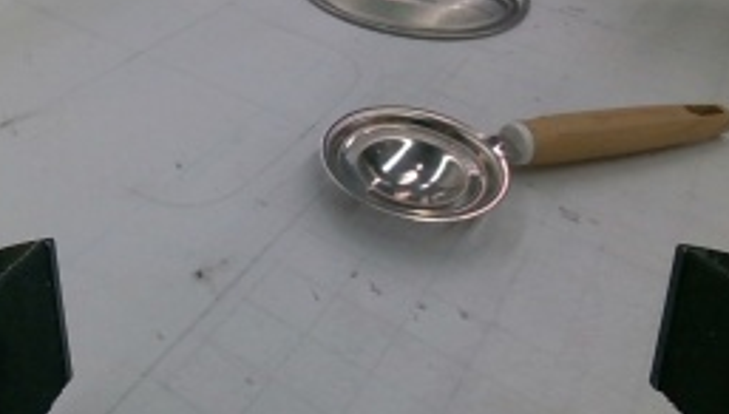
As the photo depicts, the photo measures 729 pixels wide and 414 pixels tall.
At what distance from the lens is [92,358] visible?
0.565 feet

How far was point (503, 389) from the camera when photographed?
189 mm

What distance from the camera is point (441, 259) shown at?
225 millimetres

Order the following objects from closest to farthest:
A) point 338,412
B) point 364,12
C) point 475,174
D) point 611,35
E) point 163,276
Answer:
point 338,412
point 163,276
point 475,174
point 364,12
point 611,35

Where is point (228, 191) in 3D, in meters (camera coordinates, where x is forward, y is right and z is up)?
(0.235, -0.053, 0.006)

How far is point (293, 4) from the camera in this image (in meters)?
0.36

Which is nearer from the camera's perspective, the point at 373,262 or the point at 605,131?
the point at 373,262

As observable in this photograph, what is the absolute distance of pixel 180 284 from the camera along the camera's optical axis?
0.648 ft

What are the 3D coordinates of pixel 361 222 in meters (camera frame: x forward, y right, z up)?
(0.233, -0.002, -0.006)

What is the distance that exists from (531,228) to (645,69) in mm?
165

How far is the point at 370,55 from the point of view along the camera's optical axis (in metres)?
0.33

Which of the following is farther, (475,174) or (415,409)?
(475,174)

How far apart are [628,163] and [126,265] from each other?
0.717ft

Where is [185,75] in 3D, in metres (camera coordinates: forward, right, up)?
(0.290, -0.086, 0.063)

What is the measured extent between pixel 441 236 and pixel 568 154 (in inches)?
2.84

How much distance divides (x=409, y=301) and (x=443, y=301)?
1.2cm

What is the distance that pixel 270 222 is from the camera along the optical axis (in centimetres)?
22.5

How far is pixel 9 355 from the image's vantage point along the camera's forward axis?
0.07m

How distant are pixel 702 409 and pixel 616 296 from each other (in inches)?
5.70

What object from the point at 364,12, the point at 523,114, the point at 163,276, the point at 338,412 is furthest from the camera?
the point at 364,12

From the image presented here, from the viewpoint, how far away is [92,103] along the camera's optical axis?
263 millimetres

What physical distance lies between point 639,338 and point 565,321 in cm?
2.4

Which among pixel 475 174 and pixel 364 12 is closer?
pixel 475 174
